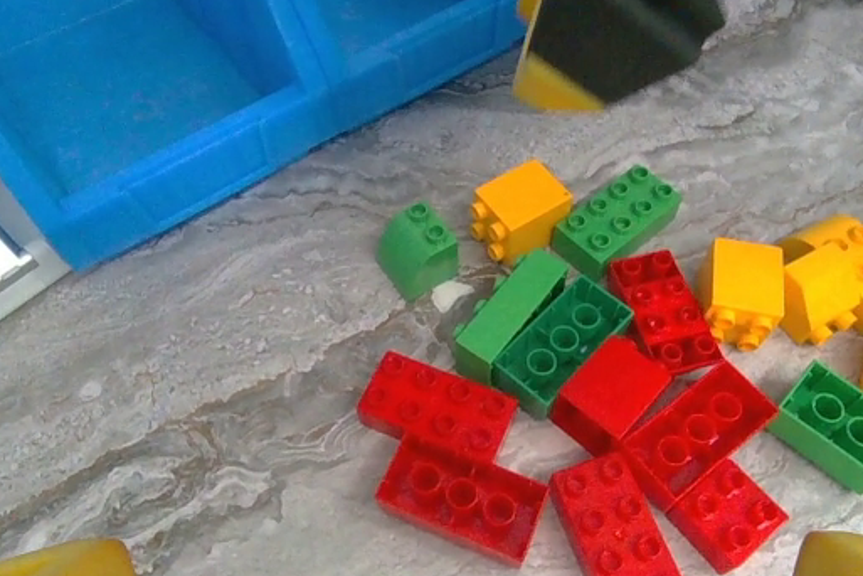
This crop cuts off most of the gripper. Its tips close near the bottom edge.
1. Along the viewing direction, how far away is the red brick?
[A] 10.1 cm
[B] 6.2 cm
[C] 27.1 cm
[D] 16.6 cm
C
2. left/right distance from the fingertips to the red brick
0.1 cm to the right
